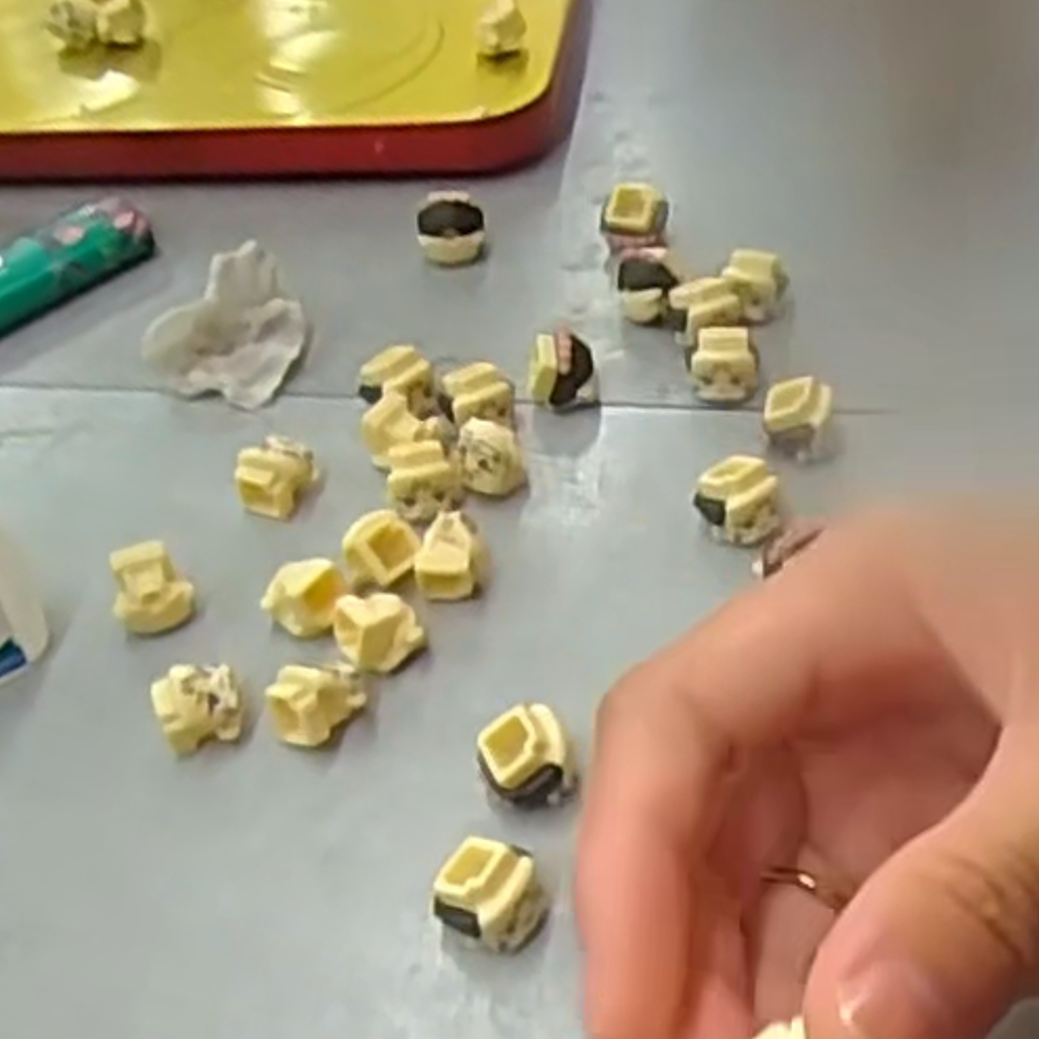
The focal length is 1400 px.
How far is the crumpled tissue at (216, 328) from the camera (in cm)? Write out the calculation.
Edges: (274, 259), (159, 380)
Actual size ≈ 3.8 cm
Size in pixels = √((274 − 159)² + (380 − 259)²) = 167 px
Distance = focal length × actual size ÷ size in pixels = 1400 × 3.8 ÷ 167 = 31.9 cm
